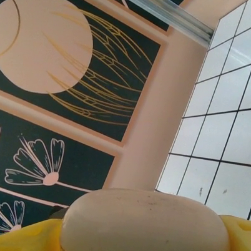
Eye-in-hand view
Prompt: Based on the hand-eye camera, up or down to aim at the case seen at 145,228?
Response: Up.

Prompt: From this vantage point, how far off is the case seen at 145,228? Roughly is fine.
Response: 7 cm.

